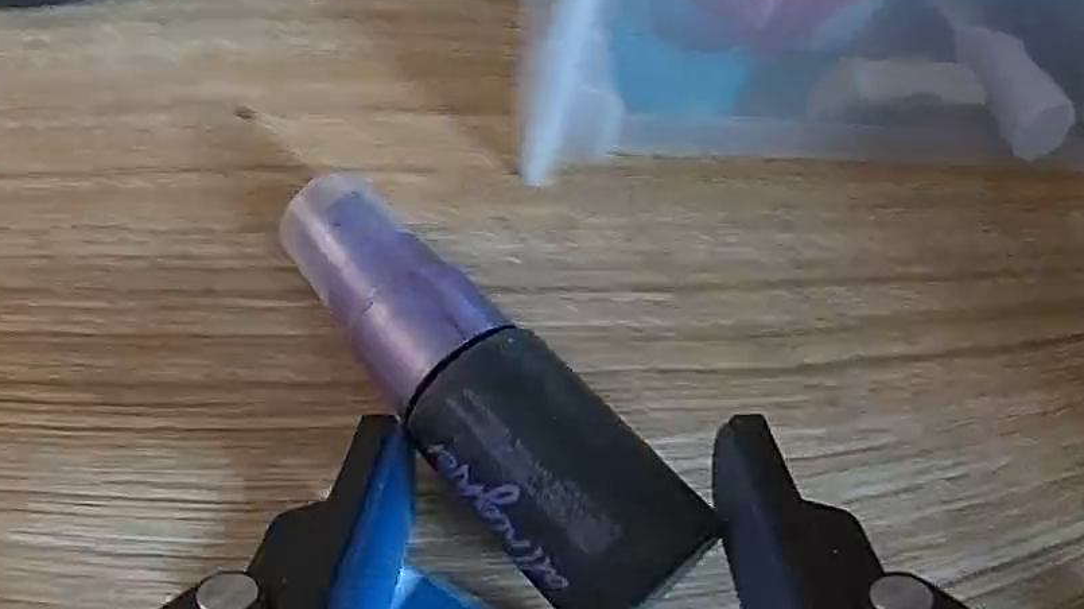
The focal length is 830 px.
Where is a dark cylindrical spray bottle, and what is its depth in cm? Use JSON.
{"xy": [585, 511], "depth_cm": 10.3}
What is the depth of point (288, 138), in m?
0.167
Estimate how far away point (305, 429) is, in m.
0.133
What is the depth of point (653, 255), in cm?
16.6
